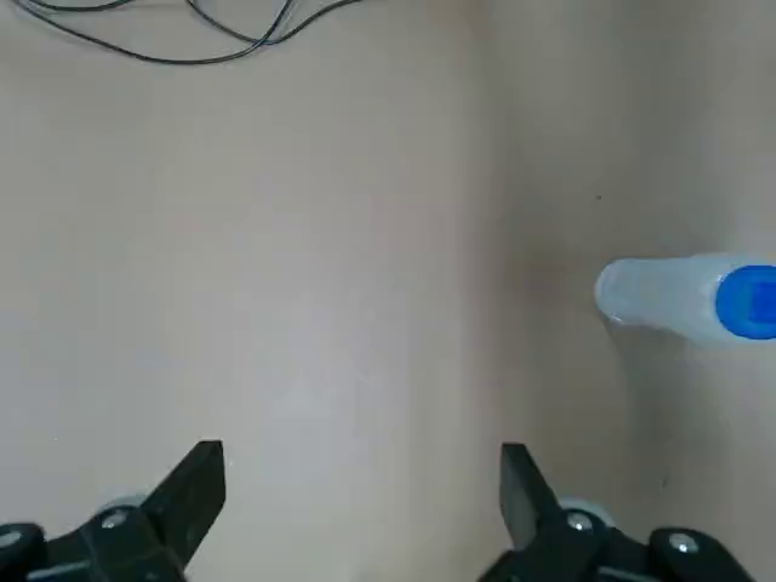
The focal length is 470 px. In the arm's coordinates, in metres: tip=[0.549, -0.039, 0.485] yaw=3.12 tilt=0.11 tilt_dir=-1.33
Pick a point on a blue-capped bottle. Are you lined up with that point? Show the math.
Blue-capped bottle: at (707, 297)
Spot straight below the gripper: (400, 326)
Error right in the image ≈ 0.275 m
Error up in the image ≈ 0.044 m
Image right, in the arm's axes = (cos(yaw), sin(yaw)) = (cos(3.12), sin(3.12)) = (-1.000, 0.022)
Image up, in the arm's axes = (-sin(yaw), cos(yaw)) = (-0.022, -1.000)
Move = error right * image right + error up * image up = 0.275 * (-1.000, 0.022) + 0.044 * (-0.022, -1.000) = (-0.276, -0.038) m
Target = tip + move = (0.549, -0.039) + (-0.276, -0.038) = (0.273, -0.077) m
Distance to move = sqrt((-0.276)^2 + (-0.038)^2) = 0.279 m
Lined up (within 0.02 m)? 0.279 >= 0.02, so no
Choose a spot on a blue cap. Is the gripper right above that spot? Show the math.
Blue cap: at (747, 290)
Spot straight below the gripper: (400, 326)
Error right in the image ≈ 0.292 m
Error up in the image ≈ 0.050 m
Image right, in the arm's axes = (cos(yaw), sin(yaw)) = (cos(3.12), sin(3.12)) = (-1.000, 0.022)
Image up, in the arm's axes = (-sin(yaw), cos(yaw)) = (-0.022, -1.000)
Move = error right * image right + error up * image up = 0.292 * (-1.000, 0.022) + 0.050 * (-0.022, -1.000) = (-0.293, -0.044) m
Target = tip + move = (0.549, -0.039) + (-0.293, -0.044) = (0.256, -0.083) m
Distance to move = sqrt((-0.293)^2 + (-0.044)^2) = 0.296 m
Lined up (within 0.02 m)? 0.296 >= 0.02, so no
